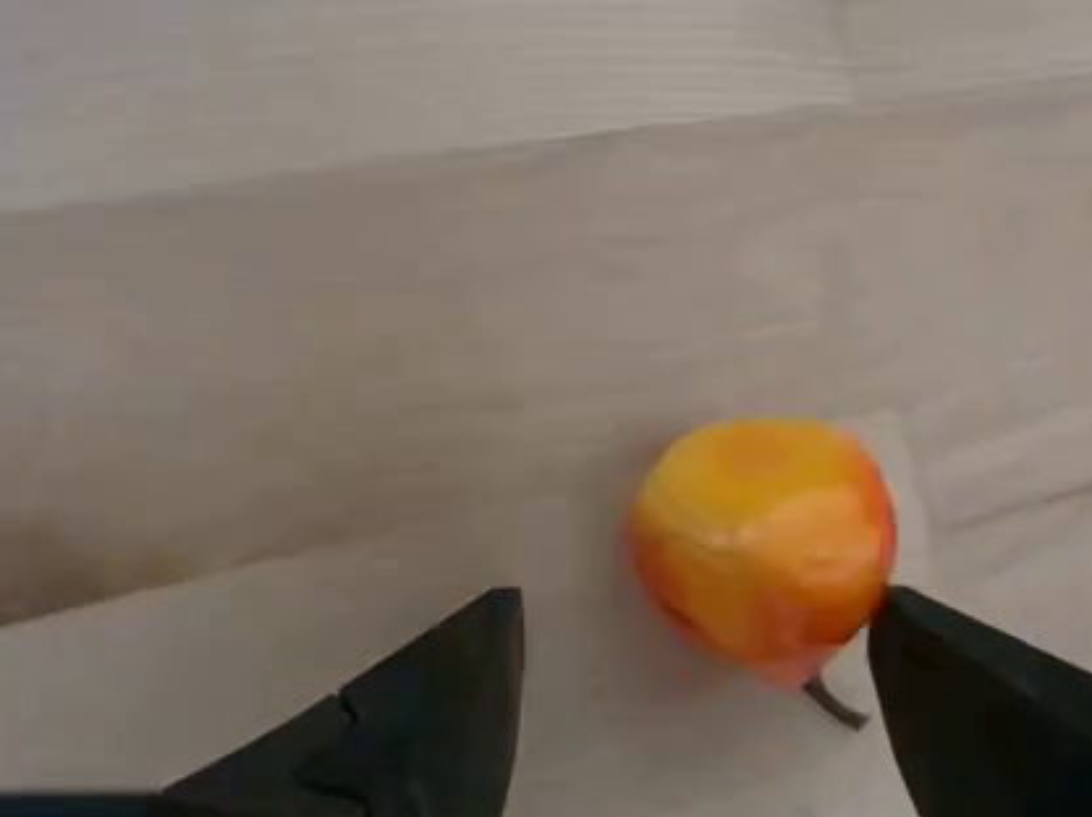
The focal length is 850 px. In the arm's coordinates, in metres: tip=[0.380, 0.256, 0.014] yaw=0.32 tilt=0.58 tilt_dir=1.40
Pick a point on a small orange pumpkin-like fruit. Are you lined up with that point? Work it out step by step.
Small orange pumpkin-like fruit: at (760, 511)
Going straight down, the gripper lands at: (694, 616)
Offset right in the picture ≈ 0.000 m
Offset up in the picture ≈ 0.012 m
Picture right, in the arm's axes = (cos(yaw), sin(yaw)) = (cos(0.32), sin(0.32)) = (0.949, 0.315)
Picture up, in the arm's axes = (-sin(yaw), cos(yaw)) = (-0.315, 0.949)
Move = offset right × picture right + offset up × picture up = 0.000 × (0.949, 0.315) + 0.012 × (-0.315, 0.949) = (-0.004, 0.011) m
Goal = tip + move = (0.380, 0.256) + (-0.004, 0.011) = (0.376, 0.267) m
Distance to move = √((-0.004)² + 0.011²) = 0.012 m
Lined up (within 0.02 m)? 0.012 < 0.02, so yes
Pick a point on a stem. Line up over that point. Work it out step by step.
Stem: at (831, 703)
Going straight down, the gripper lands at: (694, 616)
Offset right in the picture ≈ 0.025 m
Offset up in the picture ≈ -0.014 m
Picture right, in the arm's axes = (cos(yaw), sin(yaw)) = (cos(0.32), sin(0.32)) = (0.949, 0.315)
Picture up, in the arm's axes = (-sin(yaw), cos(yaw)) = (-0.315, 0.949)
Move = offset right × picture right + offset up × picture up = 0.025 × (0.949, 0.315) + (-0.014) × (-0.315, 0.949) = (0.028, -0.005) m
Goal = tip + move = (0.380, 0.256) + (0.028, -0.005) = (0.408, 0.251) m
Distance to move = √(0.028² + (-0.005)²) = 0.028 m
Lined up to begin with (within 0.02 m)? 0.028 ≥ 0.02, so no
